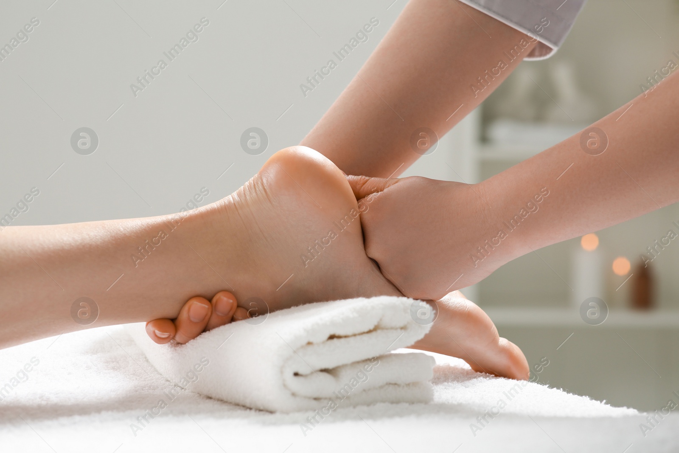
Q1. Next: the folded towel at pixel x=305, y=358 or the blurred bottle, which is closer to the camera?
Options: the blurred bottle | the folded towel
A1. the folded towel

Q2. Next: point x=298, y=218 or point x=55, y=180, which is closer to the camera?
Options: point x=55, y=180 | point x=298, y=218
A2. point x=298, y=218

Q3. Tell me how far into the scene point x=3, y=184 sits, measured from the camera.
Options: 0.9 m | 3.3 m | 2.1 m | 1.4 m
A3. 1.4 m

Q4. I'd like the distance from the camera to point x=312, y=89.
Options: 1.5 m | 2.5 m
A4. 1.5 m

Q5. From the folded towel at pixel x=305, y=358, how far is the blurred bottle at pixel x=642, y=287?
Options: 1.2 m | 0.3 m | 0.1 m | 0.6 m
A5. 1.2 m

Q6. What is the Euclidean distance between point x=312, y=89 and point x=3, y=184?
Options: 0.1 m | 0.2 m | 0.3 m | 0.6 m
A6. 0.6 m

